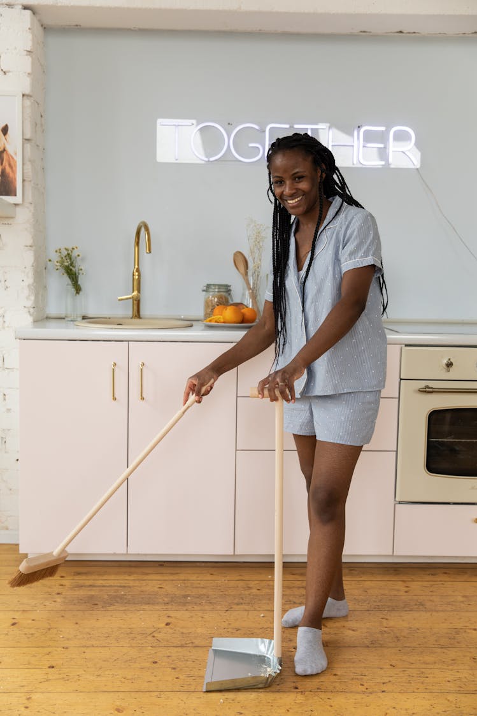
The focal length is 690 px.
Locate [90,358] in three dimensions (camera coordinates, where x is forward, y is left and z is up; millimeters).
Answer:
(2504, 540, -3)

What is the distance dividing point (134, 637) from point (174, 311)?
1.46 m

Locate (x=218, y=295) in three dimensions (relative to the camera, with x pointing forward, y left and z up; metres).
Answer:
(2.90, 0.08, 0.26)

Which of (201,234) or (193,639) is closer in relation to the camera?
(193,639)

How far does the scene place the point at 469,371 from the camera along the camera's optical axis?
8.28ft

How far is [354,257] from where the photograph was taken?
1855 millimetres

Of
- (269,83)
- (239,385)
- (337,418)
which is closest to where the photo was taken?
(337,418)

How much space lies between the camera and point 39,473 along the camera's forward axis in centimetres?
253

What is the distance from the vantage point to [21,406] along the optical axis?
2.51 metres

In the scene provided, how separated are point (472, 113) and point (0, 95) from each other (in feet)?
6.56

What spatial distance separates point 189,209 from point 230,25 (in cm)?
77

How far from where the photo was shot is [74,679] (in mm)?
1857

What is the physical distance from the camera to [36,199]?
9.32 feet

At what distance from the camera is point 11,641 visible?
6.72 feet

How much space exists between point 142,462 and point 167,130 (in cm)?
146

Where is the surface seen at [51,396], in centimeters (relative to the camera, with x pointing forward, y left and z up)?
(251, 68, -14)

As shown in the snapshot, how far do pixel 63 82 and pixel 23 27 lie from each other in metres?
0.31

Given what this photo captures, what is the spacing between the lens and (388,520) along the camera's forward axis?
2585mm

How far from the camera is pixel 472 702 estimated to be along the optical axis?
1.79 m

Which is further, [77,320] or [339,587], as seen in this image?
[77,320]

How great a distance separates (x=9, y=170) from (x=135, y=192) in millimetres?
542

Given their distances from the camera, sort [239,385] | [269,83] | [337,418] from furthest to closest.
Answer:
1. [269,83]
2. [239,385]
3. [337,418]
